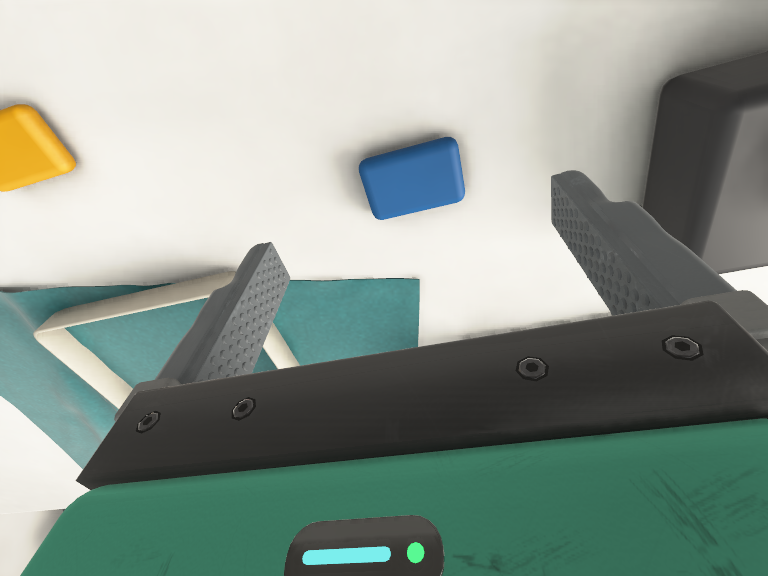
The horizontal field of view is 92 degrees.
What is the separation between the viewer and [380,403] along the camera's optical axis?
6.0cm

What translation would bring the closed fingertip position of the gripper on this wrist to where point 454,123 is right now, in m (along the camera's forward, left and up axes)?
(0.062, -0.031, 0.071)

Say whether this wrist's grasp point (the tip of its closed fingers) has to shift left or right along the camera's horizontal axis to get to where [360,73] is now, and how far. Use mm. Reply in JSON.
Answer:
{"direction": "left", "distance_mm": 22}

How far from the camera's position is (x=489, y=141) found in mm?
218

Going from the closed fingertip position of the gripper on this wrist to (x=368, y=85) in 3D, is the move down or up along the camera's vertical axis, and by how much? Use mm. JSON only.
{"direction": "up", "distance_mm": 88}

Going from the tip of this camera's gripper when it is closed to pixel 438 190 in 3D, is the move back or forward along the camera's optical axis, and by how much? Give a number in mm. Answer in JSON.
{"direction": "forward", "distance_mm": 73}

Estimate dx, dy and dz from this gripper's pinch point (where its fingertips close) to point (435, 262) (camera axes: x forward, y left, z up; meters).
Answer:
(0.121, -0.029, -0.004)

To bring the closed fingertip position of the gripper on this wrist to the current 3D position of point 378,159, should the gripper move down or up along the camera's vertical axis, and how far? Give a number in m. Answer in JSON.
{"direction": "up", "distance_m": 0.052}

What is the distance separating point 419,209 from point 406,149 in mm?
37

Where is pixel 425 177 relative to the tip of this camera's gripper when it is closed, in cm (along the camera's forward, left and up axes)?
(6.8, -1.5, 4.2)

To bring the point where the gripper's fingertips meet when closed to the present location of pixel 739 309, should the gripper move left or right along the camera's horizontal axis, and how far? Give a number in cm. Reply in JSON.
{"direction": "right", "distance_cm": 5.6}

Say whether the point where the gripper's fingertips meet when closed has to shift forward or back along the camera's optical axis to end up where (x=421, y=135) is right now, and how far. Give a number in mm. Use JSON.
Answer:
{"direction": "forward", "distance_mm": 67}

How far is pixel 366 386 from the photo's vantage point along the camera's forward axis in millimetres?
64

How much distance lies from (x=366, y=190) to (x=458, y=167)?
5.6 centimetres

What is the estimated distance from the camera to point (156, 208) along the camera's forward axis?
254 mm

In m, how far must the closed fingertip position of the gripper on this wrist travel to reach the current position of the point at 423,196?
0.08

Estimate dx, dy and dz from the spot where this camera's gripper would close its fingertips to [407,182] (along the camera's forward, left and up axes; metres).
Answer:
(0.070, -0.005, 0.040)

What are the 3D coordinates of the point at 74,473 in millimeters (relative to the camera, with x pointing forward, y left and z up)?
(511, 425, -255)

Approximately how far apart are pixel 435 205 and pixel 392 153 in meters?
0.04

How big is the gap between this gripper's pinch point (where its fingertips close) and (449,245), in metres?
0.12
